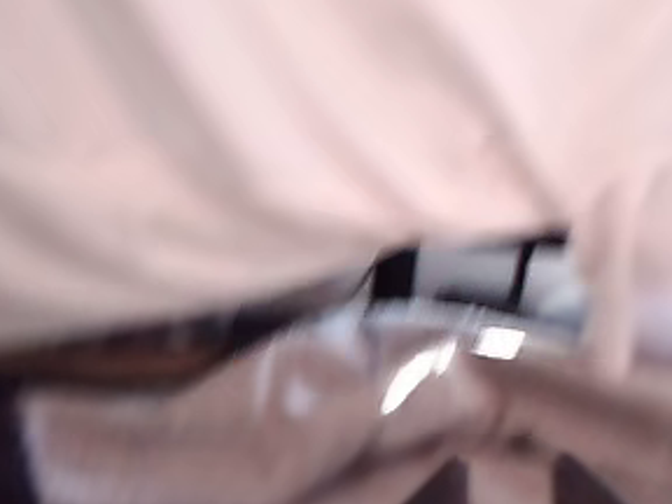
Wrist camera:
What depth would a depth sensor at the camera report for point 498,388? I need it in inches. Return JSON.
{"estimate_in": 20.1}

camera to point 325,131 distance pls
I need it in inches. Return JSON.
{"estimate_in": 18.3}

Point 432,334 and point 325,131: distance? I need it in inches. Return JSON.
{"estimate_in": 4.5}

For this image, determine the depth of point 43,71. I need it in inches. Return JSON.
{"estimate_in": 18.3}

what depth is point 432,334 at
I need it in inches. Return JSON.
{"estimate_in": 20.0}

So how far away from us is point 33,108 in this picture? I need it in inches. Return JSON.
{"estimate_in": 18.5}

